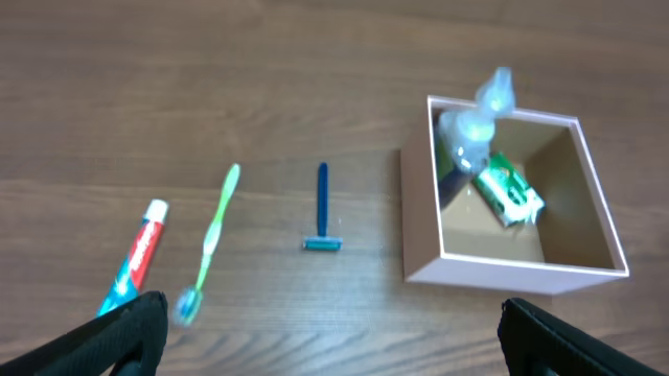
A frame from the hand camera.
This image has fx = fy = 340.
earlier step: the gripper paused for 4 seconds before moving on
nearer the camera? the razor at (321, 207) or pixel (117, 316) pixel (117, 316)
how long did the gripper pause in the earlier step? it paused for 4 seconds.
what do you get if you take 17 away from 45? 45 minus 17 is 28.
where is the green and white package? inside the open box
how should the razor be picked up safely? by the handle, avoiding the blade
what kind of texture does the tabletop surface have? woodgrain
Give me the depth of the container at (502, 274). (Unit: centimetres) ~33.0 centimeters
